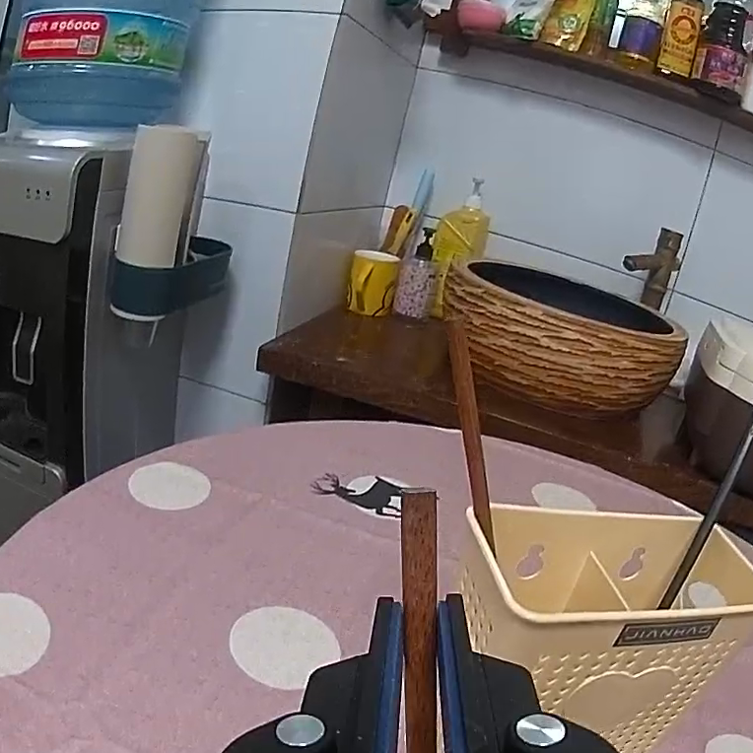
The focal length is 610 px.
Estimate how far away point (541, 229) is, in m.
1.080
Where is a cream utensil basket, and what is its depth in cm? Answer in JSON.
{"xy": [575, 588], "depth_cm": 28.6}
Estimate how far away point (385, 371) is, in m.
0.818
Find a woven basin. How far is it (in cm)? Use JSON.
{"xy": [553, 339], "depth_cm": 74.0}
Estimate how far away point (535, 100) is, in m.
0.979
